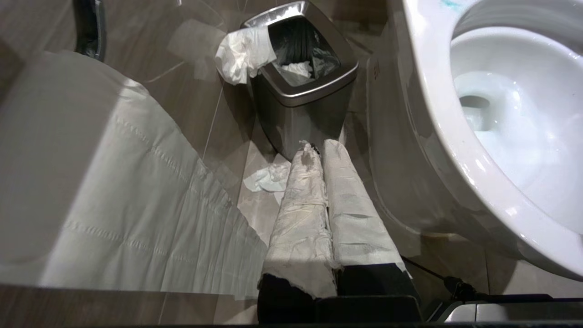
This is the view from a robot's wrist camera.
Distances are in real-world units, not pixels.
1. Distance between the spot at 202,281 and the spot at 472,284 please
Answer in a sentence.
The distance of the spot at 202,281 from the spot at 472,284 is about 638 mm.
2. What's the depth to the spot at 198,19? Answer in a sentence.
The distance from the camera to the spot at 198,19 is 413 mm.
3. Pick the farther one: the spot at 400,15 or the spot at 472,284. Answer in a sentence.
Of the spot at 400,15 and the spot at 472,284, the more distant from the viewpoint is the spot at 472,284.
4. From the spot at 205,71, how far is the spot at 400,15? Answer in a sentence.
A straight line from the spot at 205,71 to the spot at 400,15 would be 310 mm long.
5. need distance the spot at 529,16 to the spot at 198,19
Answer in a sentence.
Measured in 3D, the distance from the spot at 529,16 to the spot at 198,19 is 521 mm.
